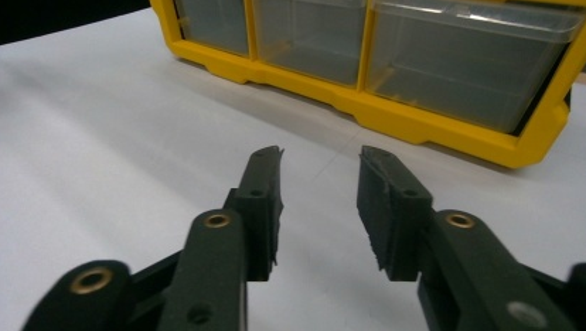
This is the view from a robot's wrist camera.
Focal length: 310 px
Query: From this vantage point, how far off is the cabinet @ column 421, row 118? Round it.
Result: 0.23 m.
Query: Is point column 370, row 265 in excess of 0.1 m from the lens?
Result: Yes.
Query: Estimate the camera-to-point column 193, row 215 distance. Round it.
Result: 0.19 m.
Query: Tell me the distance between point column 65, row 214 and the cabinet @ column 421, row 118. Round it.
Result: 0.25 m.
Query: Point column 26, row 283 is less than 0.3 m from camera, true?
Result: Yes.
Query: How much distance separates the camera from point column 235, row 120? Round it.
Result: 0.28 m.
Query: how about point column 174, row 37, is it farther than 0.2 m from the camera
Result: Yes.
